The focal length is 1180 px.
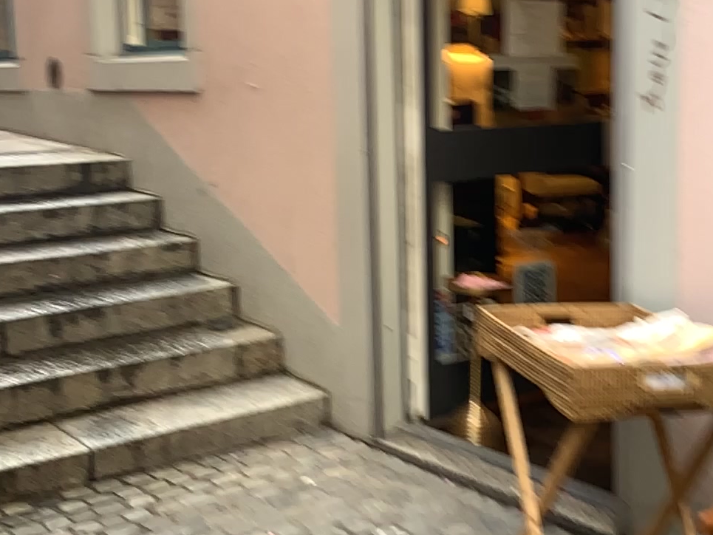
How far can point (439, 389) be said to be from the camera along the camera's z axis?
14.2 feet

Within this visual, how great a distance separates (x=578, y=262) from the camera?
15.3 ft

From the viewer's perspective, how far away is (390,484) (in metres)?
4.01

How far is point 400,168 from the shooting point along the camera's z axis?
4185 mm

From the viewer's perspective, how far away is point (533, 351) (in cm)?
266

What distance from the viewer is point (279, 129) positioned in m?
4.66

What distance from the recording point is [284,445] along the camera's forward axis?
4381 mm

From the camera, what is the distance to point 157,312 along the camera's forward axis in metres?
4.78

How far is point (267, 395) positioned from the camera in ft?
14.4

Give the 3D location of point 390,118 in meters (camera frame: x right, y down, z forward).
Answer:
(0.12, -0.53, 4.18)

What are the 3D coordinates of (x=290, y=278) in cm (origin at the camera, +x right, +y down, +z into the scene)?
(-26, 5, 472)

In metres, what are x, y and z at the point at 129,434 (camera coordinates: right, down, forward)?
(-0.77, 0.57, 4.06)
